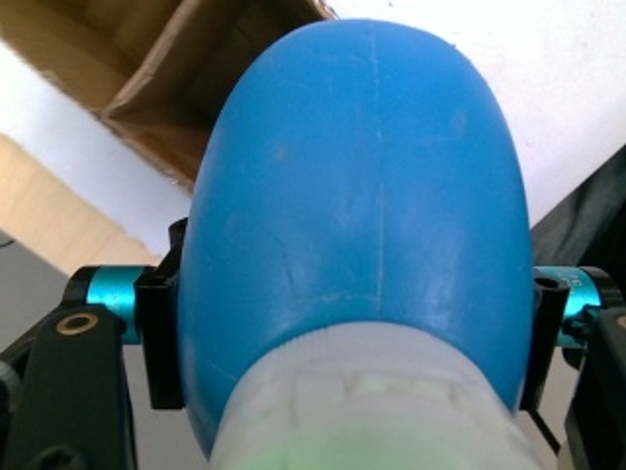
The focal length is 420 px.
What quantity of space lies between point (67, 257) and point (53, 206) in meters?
0.049

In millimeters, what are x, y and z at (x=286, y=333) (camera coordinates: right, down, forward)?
(-4, 15, 65)

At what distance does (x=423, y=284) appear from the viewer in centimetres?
6.7

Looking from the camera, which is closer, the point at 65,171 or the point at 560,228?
the point at 65,171

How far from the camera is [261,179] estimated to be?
0.071 metres

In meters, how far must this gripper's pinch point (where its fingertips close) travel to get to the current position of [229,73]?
0.256

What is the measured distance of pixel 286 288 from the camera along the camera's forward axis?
0.066m

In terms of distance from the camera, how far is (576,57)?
341 mm

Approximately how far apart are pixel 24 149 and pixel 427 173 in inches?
15.62

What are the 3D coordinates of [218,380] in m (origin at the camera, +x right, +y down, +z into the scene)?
(-0.016, 0.024, 0.069)

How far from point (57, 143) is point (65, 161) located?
0.016 meters

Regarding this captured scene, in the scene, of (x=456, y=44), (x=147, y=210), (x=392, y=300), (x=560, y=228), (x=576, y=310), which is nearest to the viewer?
(x=392, y=300)

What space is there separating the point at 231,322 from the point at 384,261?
2.6cm

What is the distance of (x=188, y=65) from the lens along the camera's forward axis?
251mm

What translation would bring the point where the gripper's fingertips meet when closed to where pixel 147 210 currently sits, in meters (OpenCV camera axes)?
(-0.151, -0.028, 0.253)

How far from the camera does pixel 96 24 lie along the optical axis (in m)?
0.304

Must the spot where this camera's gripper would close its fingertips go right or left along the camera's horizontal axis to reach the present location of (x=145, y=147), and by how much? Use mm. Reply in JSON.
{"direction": "left", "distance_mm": 79}

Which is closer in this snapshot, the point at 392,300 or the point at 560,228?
the point at 392,300

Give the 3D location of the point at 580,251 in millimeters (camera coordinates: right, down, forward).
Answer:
(302, 19, 493)

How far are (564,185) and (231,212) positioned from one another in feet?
1.252

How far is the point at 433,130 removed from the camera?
74mm

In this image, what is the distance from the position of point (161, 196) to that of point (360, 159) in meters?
0.325

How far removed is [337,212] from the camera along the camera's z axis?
6.8cm

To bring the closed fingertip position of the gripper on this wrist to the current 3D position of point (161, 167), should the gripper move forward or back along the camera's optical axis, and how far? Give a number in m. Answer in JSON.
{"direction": "forward", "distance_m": 0.073}

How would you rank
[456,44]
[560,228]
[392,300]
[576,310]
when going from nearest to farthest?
[392,300], [576,310], [456,44], [560,228]

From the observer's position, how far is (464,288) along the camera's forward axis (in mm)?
69

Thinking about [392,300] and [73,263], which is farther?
[73,263]
